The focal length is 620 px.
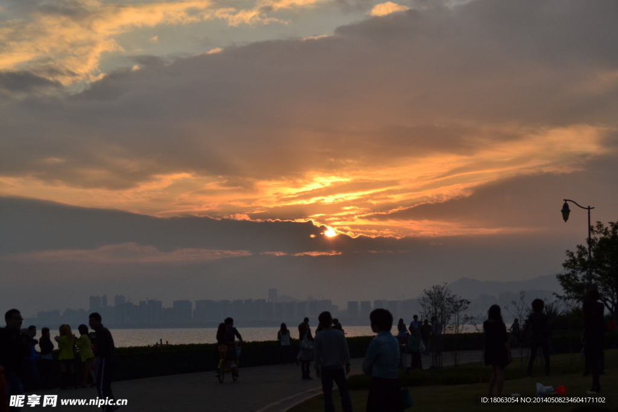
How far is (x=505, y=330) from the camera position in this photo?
484 inches

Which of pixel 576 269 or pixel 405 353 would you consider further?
pixel 576 269

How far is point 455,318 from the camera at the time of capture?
31656mm

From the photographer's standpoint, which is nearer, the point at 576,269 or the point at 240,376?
the point at 240,376

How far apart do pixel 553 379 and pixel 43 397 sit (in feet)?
43.7

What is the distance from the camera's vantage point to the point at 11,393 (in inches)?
396

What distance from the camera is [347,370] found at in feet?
37.1

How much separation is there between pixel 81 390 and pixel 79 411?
5453mm

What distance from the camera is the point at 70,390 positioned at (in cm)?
1925

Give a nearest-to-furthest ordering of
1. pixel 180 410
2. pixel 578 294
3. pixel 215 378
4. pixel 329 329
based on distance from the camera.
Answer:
pixel 329 329 < pixel 180 410 < pixel 215 378 < pixel 578 294

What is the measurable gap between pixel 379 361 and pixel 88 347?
44.9 ft

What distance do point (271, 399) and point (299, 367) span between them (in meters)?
12.4

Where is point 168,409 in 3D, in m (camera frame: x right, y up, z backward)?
(-3.18, -4.61, -14.15)

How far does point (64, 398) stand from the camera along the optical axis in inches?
674

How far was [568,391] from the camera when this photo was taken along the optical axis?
1271cm

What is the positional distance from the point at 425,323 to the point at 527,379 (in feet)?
47.3

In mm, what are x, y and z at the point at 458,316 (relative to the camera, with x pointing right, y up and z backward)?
(7198, -5351, -30062)

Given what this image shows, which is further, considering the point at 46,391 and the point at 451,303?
the point at 451,303

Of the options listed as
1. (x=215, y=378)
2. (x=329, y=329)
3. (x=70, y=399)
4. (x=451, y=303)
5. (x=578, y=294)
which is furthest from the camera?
(x=578, y=294)

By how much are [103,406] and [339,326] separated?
11.9 metres

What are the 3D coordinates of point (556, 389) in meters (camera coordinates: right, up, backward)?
(4.91, -3.63, -12.36)

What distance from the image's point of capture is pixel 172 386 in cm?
1997

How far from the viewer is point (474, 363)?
26969mm
